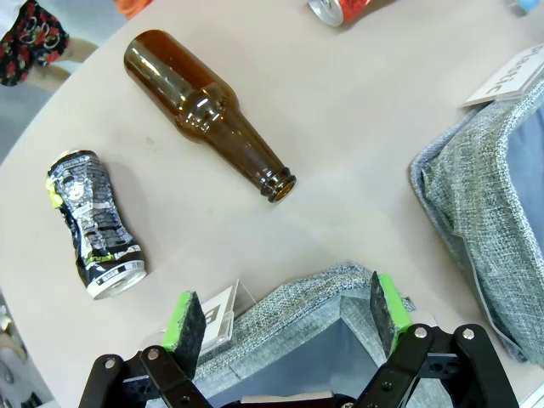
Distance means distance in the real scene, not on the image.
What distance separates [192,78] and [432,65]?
211 millimetres

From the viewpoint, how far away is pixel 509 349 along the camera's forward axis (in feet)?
0.619

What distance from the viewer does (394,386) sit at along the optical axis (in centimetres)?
6.7

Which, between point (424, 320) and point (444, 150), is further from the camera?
point (444, 150)

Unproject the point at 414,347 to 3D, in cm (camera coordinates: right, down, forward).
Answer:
(4.3, 4.2, 8.1)

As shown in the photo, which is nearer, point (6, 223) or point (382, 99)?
point (382, 99)

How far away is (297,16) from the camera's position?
0.848 ft

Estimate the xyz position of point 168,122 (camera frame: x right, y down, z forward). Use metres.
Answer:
(-0.096, -0.079, 0.266)

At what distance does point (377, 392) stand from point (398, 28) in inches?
11.72

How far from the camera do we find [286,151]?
248mm

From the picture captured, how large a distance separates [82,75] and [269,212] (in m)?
0.278

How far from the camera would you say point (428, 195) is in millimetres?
210

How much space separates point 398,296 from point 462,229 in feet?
0.290

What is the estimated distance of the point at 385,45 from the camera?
0.800ft

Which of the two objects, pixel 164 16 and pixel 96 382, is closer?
pixel 96 382

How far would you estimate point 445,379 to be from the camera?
0.084 meters

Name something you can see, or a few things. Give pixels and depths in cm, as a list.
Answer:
- silver-grey crushed can (93, 225): 22.5 cm

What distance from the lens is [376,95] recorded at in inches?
9.50
